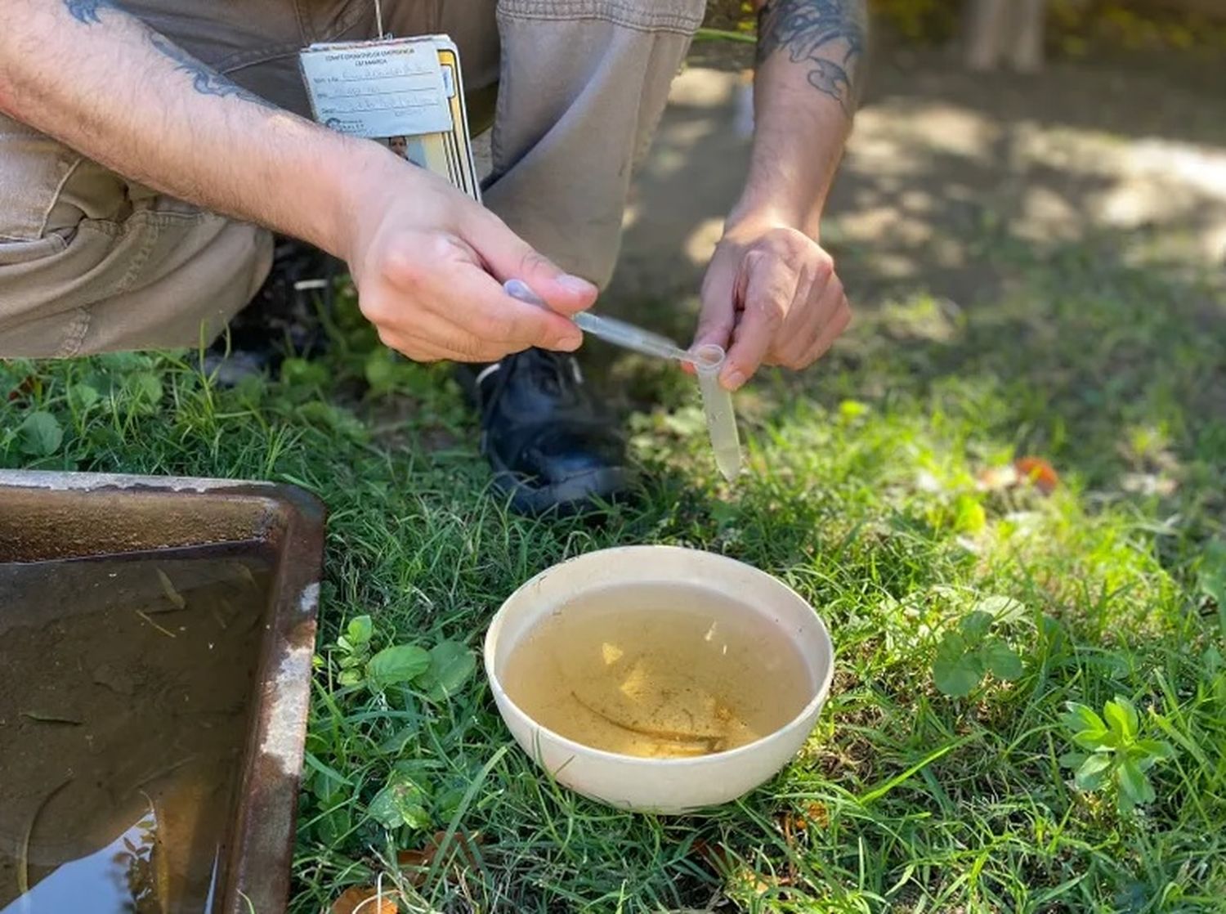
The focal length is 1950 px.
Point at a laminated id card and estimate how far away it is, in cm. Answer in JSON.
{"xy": [396, 100], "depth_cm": 134.4}
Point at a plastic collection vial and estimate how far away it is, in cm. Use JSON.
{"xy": [718, 409], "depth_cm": 129.6}
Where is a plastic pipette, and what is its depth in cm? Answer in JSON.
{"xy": [610, 329], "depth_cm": 119.5}
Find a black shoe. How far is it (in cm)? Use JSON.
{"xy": [546, 434], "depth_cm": 148.9}
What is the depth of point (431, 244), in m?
1.13
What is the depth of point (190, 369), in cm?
149.0
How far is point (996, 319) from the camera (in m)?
1.95
